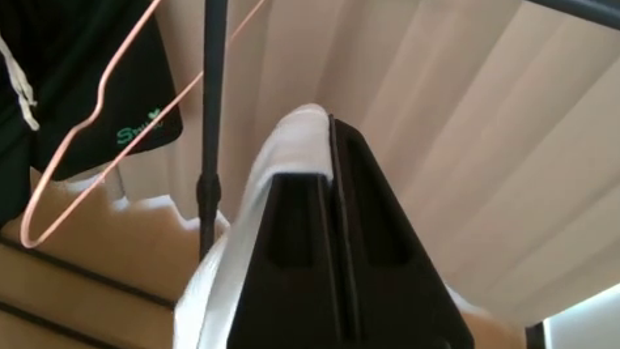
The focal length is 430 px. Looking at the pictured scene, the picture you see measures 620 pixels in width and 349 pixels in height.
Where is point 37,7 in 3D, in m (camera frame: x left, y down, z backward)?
(0.329, -0.202, -0.484)

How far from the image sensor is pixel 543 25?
66.0 centimetres

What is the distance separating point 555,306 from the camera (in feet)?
4.36

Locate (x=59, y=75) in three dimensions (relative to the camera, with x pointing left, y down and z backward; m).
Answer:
(0.339, -0.134, -0.551)

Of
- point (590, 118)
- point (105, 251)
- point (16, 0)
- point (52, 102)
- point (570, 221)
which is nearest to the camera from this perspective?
point (16, 0)

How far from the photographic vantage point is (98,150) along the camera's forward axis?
0.72 m

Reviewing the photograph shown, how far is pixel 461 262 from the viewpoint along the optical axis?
4.235ft

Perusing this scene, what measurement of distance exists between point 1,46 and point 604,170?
1.04 m

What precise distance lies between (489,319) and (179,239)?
105.8 cm

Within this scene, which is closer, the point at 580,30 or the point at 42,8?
the point at 42,8

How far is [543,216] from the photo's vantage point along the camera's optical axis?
1.03 meters

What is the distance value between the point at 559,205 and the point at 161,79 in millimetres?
890

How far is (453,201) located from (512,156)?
21.6cm

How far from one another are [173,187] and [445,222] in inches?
32.23

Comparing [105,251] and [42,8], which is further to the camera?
[105,251]

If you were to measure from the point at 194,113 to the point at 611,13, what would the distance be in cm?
90.0

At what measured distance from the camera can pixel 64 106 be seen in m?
0.60

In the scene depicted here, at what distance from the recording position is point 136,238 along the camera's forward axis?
135.5cm

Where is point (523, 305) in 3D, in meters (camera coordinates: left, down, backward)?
(-0.669, 0.409, -1.378)

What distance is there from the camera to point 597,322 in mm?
1194

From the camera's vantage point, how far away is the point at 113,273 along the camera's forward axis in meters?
1.27

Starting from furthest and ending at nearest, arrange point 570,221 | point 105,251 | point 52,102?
1. point 105,251
2. point 570,221
3. point 52,102

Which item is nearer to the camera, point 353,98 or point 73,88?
point 73,88
